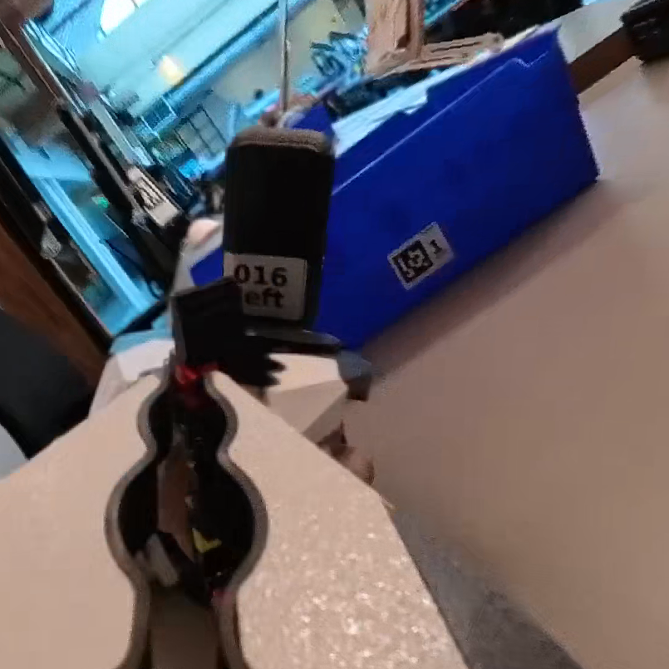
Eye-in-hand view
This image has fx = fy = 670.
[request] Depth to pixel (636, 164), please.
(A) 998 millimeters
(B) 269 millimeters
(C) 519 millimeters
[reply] C
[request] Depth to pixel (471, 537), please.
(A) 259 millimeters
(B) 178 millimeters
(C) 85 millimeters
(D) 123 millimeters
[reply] A
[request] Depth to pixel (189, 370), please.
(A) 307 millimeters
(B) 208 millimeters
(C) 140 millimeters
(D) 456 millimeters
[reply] C
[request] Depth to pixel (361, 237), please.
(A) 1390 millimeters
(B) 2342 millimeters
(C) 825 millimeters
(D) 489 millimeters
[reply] D
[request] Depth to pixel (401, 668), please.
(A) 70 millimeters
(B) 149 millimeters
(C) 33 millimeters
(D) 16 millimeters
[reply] A
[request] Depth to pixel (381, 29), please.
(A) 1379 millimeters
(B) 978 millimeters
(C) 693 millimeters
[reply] A
